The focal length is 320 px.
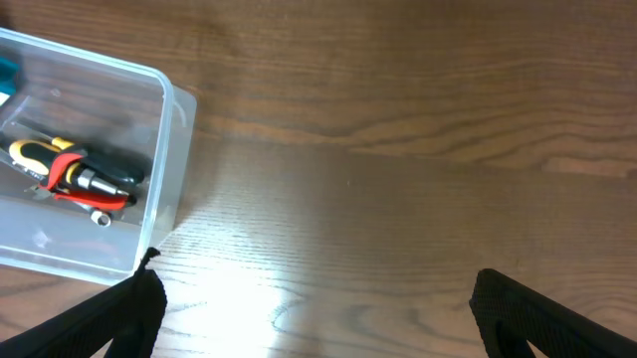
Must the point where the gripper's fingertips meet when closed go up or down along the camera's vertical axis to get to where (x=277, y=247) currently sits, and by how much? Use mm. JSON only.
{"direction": "down", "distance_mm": 46}

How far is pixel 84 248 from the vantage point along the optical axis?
0.369 meters

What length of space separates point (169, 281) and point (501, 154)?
0.410 meters

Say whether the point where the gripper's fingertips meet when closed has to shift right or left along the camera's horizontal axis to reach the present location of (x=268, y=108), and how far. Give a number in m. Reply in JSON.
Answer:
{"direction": "left", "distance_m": 0.051}

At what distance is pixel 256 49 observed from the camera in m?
0.341

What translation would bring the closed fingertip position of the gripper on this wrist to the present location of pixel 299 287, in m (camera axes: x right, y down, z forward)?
(-0.019, 0.096, 0.287)

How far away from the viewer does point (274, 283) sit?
381 millimetres

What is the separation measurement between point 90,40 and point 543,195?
53.0 centimetres

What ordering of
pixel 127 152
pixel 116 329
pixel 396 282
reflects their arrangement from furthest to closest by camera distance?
pixel 396 282
pixel 127 152
pixel 116 329

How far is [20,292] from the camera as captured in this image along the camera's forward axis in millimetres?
376

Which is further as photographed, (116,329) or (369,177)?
(369,177)

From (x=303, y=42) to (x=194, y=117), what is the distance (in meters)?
0.143

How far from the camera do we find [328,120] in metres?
0.354

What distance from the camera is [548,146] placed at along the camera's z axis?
1.189 ft

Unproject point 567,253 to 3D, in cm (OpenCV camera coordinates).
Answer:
(30.1, 9.0, 38.2)

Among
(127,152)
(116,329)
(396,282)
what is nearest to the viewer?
(116,329)

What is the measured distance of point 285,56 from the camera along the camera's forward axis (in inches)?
13.49

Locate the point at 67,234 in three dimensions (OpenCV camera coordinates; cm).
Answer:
(-28.4, 6.5, 36.6)

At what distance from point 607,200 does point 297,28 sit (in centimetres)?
40.6

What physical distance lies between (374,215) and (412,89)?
0.145 m

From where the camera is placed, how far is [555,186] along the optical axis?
0.369m

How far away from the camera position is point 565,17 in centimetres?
34.2

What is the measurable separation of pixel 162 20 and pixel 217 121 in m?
0.118

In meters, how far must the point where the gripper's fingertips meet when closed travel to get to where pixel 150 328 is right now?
0.046

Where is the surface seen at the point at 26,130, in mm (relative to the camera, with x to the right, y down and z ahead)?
(-315, -51, 349)

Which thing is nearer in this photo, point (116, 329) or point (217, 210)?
point (116, 329)
